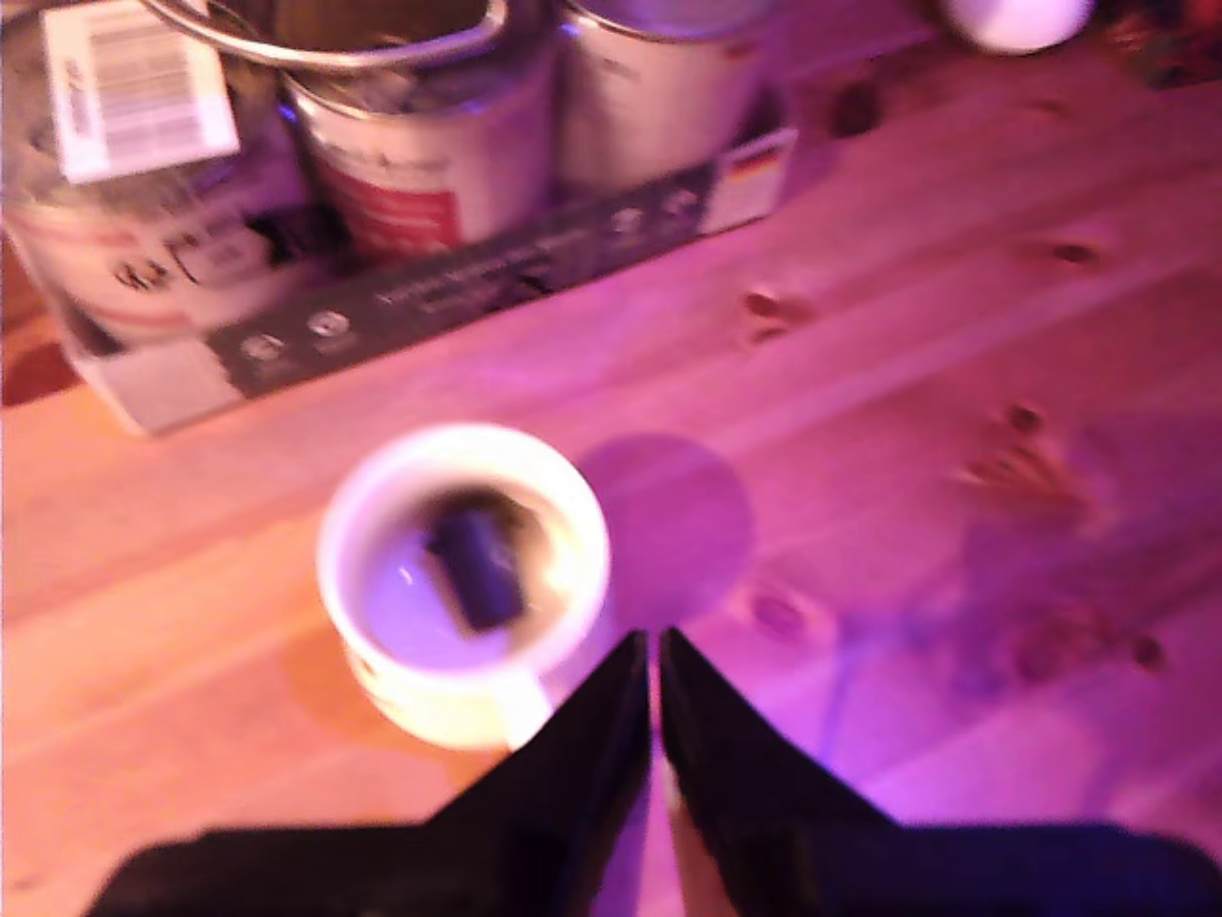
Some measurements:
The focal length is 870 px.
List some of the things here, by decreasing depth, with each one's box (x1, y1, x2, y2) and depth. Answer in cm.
- cardboard tray: [42, 92, 798, 434], 33.3 cm
- metal can: [559, 0, 777, 193], 32.5 cm
- metal can: [286, 23, 558, 260], 30.1 cm
- white round object: [6, 124, 334, 346], 29.4 cm
- metal can: [2, 13, 342, 344], 28.2 cm
- white mug: [317, 424, 609, 749], 23.2 cm

